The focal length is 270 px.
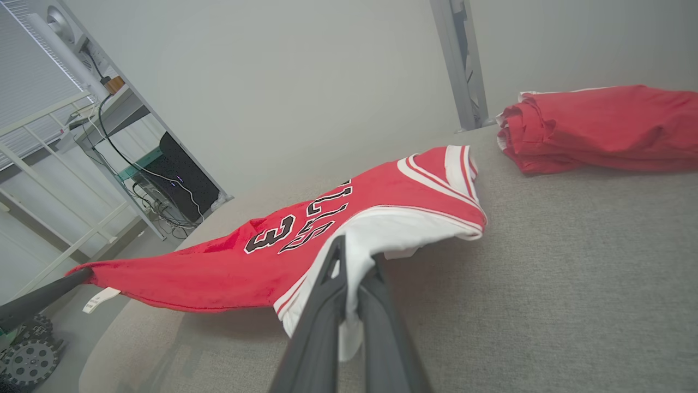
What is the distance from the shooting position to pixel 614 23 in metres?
0.471

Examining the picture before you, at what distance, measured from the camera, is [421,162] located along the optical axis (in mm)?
261

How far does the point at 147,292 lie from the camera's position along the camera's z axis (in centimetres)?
24.9

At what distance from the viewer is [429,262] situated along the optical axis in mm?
237

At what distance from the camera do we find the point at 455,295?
0.204m

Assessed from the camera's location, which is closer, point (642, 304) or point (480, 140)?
point (642, 304)

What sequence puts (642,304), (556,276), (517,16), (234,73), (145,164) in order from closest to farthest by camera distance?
(642,304)
(556,276)
(517,16)
(234,73)
(145,164)

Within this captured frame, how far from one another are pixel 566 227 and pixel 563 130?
0.261 ft

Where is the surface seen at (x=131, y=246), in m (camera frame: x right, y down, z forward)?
(-1.683, 0.397, 2.052)

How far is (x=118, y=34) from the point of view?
2.638 ft

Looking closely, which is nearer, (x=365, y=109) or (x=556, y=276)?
(x=556, y=276)

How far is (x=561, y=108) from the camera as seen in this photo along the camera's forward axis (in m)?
0.258

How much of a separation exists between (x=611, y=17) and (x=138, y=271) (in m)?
0.843

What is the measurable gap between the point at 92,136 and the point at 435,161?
166.9 cm

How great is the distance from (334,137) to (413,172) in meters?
0.598

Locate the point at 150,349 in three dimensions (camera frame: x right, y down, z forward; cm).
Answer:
(-25.2, 19.7, 33.5)

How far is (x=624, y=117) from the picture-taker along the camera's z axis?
231 mm

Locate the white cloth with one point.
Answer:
(393, 230)
